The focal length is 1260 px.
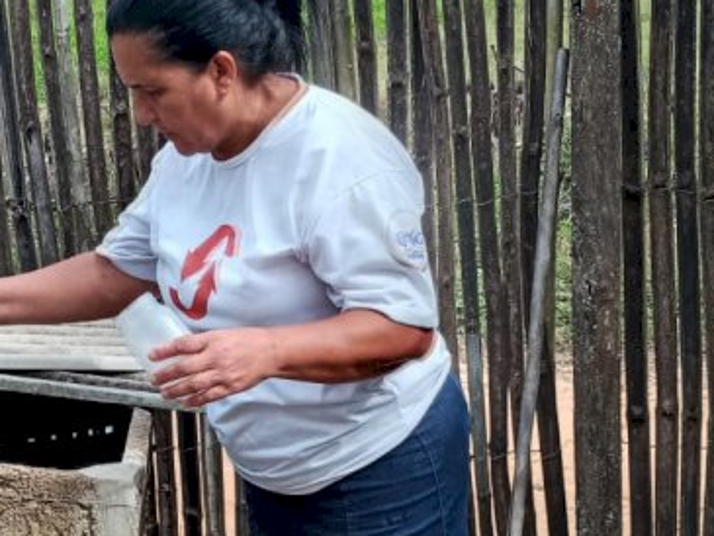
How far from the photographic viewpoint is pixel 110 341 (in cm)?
252

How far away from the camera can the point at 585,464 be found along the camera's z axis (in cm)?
302

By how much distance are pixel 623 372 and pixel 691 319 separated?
0.72 feet

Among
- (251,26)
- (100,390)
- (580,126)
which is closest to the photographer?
(251,26)

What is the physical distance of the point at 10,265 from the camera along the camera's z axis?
119 inches

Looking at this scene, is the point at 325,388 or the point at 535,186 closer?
the point at 325,388

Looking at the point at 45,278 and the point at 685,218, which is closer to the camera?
the point at 45,278

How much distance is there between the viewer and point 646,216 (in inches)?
117

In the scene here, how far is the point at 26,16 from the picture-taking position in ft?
9.34

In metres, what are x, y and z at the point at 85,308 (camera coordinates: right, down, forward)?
(-0.49, 0.07, 2.26)

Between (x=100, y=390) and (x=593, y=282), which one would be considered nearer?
(x=100, y=390)

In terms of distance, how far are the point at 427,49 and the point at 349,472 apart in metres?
1.22

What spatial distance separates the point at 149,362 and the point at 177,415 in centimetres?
129

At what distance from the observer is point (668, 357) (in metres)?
2.95

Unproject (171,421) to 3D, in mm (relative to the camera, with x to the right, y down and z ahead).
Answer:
(-467, 386, 3161)

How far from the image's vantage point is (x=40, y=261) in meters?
3.03

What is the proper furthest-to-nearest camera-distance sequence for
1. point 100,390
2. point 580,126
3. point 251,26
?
point 580,126 > point 100,390 > point 251,26

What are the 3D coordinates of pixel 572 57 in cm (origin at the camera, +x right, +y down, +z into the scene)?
(45, -45, 272)

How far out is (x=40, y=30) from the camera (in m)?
2.95

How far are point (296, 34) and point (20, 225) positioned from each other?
128cm

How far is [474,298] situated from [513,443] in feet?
1.26

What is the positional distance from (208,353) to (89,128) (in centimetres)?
144

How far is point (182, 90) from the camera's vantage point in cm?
179
